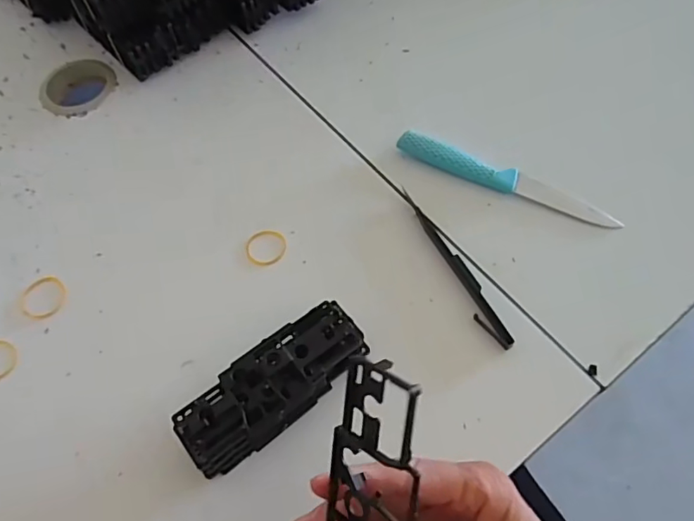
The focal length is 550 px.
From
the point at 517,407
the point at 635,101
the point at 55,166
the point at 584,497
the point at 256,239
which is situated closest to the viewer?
the point at 517,407

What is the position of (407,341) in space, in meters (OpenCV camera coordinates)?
(0.042, 0.056, 0.381)

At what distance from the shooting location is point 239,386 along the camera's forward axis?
13.44 inches

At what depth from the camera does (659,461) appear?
1109mm

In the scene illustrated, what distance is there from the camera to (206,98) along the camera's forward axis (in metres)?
0.508

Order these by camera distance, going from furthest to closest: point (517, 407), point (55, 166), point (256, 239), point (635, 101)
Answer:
point (635, 101) > point (55, 166) > point (256, 239) > point (517, 407)

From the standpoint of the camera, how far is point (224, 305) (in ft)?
1.326

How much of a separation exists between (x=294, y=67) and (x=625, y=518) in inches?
42.49

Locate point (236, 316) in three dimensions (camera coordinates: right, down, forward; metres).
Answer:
(-0.081, 0.041, 0.400)

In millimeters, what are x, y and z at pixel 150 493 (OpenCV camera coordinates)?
(-123, 145, 343)

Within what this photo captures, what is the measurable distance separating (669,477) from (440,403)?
3.294 feet

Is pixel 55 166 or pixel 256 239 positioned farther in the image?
pixel 55 166

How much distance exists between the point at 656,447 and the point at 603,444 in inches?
4.10

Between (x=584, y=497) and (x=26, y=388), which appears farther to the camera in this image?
(x=584, y=497)

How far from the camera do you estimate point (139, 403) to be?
1.216 ft

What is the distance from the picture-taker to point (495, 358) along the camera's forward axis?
37.3 cm

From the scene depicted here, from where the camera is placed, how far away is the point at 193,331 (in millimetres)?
394

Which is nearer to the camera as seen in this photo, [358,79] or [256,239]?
[256,239]

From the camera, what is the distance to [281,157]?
0.467 meters

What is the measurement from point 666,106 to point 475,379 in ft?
1.130

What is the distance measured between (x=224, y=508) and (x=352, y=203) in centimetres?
23.8

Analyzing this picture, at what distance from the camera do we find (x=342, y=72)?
52.0 centimetres

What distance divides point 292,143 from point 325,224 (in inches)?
3.44
